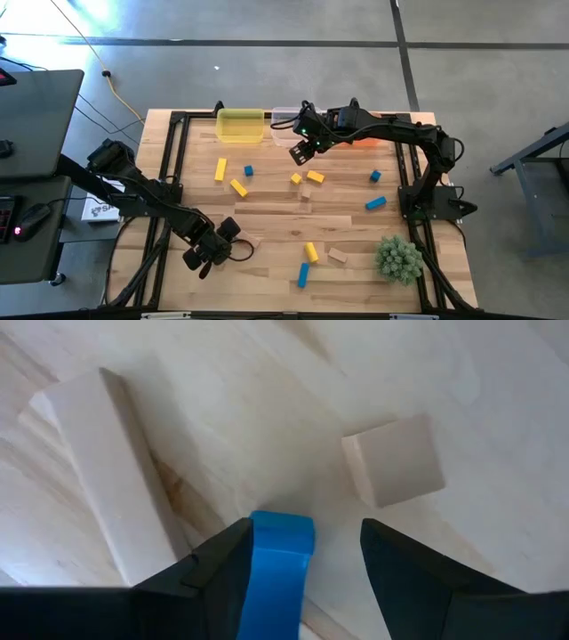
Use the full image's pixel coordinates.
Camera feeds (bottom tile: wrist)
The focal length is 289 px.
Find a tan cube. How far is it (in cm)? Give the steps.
Pixel: (394, 460)
Edges: (382, 426), (405, 500)
Size in pixels = sqrt((405 - 382)^2 + (500 - 426)^2) = 77 px
Physical size: about 3.0 cm
Depth = focal length * physical size / size in pixels = 289 * 3.0 / 77 = 11.3 cm
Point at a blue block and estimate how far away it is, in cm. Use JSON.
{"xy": [280, 565], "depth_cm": 11.5}
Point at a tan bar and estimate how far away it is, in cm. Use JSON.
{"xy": [106, 472], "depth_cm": 13.0}
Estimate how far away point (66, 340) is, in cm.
13.8
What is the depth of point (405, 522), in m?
0.140
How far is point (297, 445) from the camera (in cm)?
13.9
